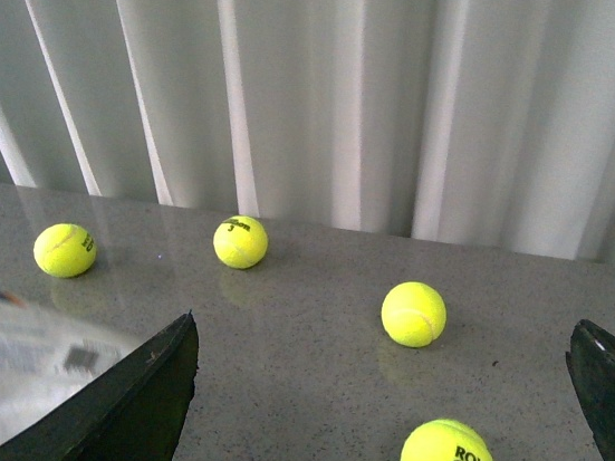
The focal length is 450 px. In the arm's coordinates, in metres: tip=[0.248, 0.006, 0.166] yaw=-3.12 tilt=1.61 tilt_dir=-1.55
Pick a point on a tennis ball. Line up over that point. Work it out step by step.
Tennis ball: at (447, 458)
Spot straight below the gripper: below the picture
Gap right in the picture ≈ 0.060 m
Gap up in the picture ≈ 0.115 m
Picture right, in the arm's axes = (cos(yaw), sin(yaw)) = (cos(-3.12), sin(-3.12)) = (-1.000, -0.022)
Picture up, in the arm's axes = (-sin(yaw), cos(yaw)) = (0.022, -1.000)
Move = gap right · picture right + gap up · picture up = 0.060 · (-1.000, -0.022) + 0.115 · (0.022, -1.000) = (-0.057, -0.116) m
New position = tip + move = (0.248, 0.006) + (-0.057, -0.116) = (0.191, -0.110) m
Length of the move = √((-0.057)² + (-0.116)²) = 0.129 m
Already lined up (within 0.02 m)? 0.129 ≥ 0.02, so no
